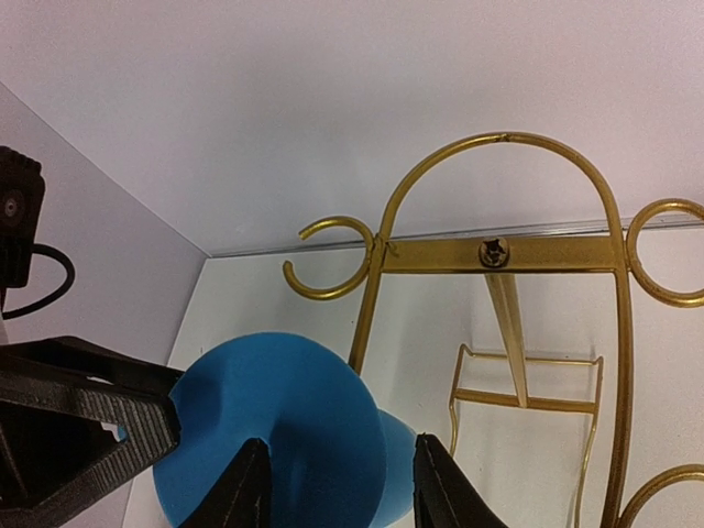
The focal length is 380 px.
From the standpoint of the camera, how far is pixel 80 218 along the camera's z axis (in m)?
0.534

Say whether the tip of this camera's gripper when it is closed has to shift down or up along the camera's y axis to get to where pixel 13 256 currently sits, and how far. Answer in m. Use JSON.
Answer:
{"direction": "up", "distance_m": 0.055}

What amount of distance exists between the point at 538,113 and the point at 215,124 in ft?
1.234

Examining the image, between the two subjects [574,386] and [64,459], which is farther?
[574,386]

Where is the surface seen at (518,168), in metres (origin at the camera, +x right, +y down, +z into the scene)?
(0.201, -0.110, 0.395)

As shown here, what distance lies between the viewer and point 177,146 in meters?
0.488

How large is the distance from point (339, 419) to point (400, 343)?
385 millimetres

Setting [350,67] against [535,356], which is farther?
[535,356]

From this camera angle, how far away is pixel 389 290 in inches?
20.42

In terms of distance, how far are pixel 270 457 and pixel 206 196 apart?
0.558 m

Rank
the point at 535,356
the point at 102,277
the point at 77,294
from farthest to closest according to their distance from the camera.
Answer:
the point at 102,277, the point at 77,294, the point at 535,356

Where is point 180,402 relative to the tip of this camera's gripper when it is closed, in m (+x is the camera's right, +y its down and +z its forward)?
(-0.053, -0.007, 0.018)

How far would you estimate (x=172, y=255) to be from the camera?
0.705 metres

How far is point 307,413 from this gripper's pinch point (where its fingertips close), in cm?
1.6

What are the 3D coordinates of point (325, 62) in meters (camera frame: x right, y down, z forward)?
(-0.019, -0.197, 0.333)

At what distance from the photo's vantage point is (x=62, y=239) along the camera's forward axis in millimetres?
502

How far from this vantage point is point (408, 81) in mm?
334

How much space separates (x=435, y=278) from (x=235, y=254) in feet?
1.391

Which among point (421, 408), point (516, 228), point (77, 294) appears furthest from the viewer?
point (77, 294)

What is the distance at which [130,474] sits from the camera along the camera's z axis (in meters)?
0.088

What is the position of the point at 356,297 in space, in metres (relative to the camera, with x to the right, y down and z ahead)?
(0.018, 0.047, 0.540)

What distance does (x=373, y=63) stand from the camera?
0.324 m

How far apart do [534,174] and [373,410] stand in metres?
0.395

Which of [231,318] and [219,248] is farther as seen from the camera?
[219,248]

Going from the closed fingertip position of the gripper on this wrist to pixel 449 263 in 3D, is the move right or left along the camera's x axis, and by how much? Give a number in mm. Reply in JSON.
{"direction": "right", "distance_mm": 33}

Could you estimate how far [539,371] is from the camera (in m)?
0.369

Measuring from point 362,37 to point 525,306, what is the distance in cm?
34.3
